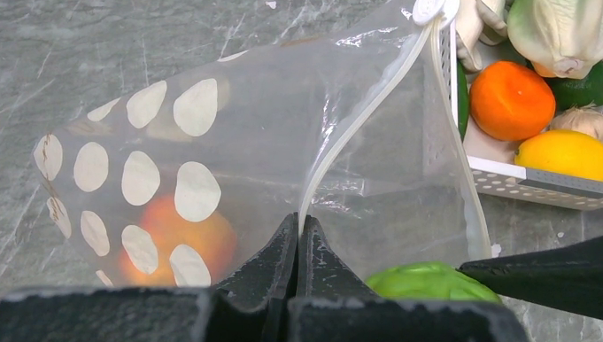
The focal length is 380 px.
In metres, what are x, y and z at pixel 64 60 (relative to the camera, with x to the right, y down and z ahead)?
(-0.229, -0.106, 0.380)

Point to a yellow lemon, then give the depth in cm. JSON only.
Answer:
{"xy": [565, 154], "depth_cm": 34.8}

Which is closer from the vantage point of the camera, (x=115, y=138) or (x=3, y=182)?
(x=115, y=138)

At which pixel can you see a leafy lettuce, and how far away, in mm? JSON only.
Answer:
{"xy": [566, 8], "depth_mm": 325}

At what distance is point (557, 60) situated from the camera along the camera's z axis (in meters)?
0.327

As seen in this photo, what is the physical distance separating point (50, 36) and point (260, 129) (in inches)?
13.28

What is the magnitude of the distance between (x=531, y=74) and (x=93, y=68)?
43.1cm

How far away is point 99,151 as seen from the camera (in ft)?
0.712

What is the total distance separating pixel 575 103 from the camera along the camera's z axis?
387 millimetres

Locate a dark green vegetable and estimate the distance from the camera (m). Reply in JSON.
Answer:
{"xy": [585, 89], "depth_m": 0.379}

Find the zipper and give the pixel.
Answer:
(361, 114)

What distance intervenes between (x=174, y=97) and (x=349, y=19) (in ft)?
1.024

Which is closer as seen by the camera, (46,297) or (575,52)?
(46,297)

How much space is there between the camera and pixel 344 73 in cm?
15.1

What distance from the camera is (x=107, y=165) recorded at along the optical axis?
21.3cm

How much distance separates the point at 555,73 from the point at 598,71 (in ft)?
0.288

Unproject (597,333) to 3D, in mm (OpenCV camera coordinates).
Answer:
(284, 156, 346)

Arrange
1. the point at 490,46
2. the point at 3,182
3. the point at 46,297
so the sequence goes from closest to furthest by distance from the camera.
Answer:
1. the point at 46,297
2. the point at 3,182
3. the point at 490,46

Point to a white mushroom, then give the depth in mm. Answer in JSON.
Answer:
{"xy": [477, 3], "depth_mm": 395}

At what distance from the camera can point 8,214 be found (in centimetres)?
32.4

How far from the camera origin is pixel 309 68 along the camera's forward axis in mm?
160

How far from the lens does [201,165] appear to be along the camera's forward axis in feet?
0.595
